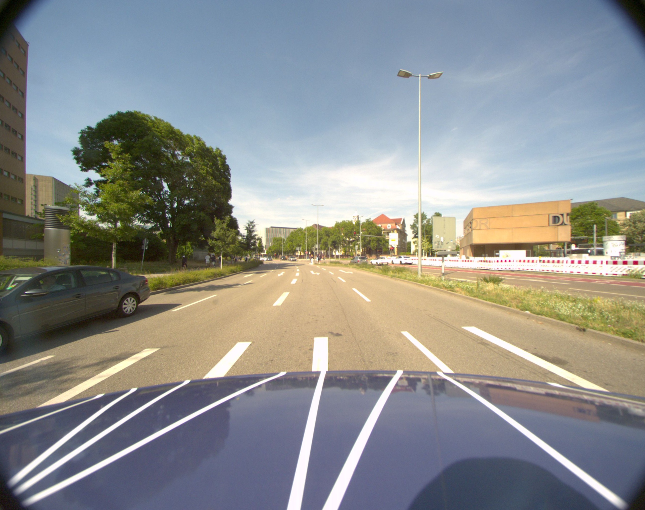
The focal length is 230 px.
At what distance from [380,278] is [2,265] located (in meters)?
19.4

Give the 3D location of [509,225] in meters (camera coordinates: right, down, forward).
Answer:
(22.77, -3.86, 27.86)

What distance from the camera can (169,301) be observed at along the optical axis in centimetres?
928

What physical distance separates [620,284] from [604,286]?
1736mm

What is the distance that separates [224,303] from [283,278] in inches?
343

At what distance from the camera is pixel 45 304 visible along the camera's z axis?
4370 mm

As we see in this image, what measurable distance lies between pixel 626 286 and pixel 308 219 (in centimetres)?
6211

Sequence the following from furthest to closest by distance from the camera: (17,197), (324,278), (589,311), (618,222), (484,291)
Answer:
(618,222)
(17,197)
(324,278)
(484,291)
(589,311)

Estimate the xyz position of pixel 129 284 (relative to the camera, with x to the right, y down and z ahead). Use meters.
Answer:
(-5.51, 0.77, 6.42)

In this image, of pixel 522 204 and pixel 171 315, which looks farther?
pixel 522 204

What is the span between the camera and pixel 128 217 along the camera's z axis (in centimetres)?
902

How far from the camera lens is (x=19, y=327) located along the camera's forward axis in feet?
13.0

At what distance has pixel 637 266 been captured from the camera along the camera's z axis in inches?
480

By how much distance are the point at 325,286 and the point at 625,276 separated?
16753 millimetres

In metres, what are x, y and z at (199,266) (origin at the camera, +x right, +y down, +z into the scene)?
(-16.77, 1.19, 30.59)

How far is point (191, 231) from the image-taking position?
27281mm

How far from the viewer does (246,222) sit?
3239cm

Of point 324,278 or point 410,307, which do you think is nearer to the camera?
point 410,307

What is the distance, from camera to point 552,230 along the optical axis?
26005 mm

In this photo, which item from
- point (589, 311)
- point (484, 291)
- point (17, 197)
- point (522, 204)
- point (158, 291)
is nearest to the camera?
point (589, 311)

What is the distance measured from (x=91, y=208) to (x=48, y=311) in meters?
6.18

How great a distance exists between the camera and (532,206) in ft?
87.8

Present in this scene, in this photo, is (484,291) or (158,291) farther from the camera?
(158,291)
